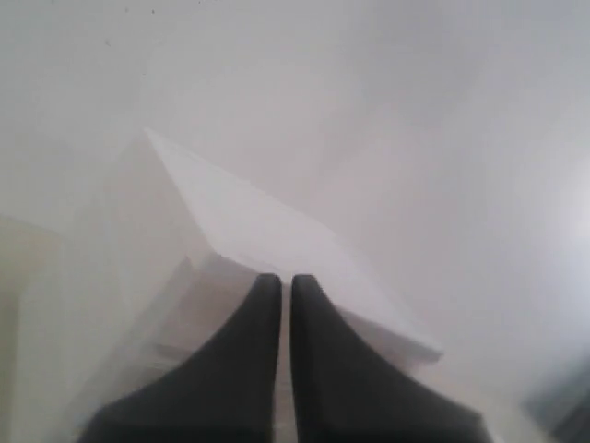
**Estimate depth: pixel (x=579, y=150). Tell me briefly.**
Looks like 101.6 centimeters.

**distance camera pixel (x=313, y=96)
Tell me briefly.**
About 70.6 centimeters from the camera.

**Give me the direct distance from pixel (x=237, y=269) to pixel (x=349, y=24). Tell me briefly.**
About 48.8 centimeters, straight-line.

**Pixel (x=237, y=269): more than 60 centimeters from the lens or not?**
No

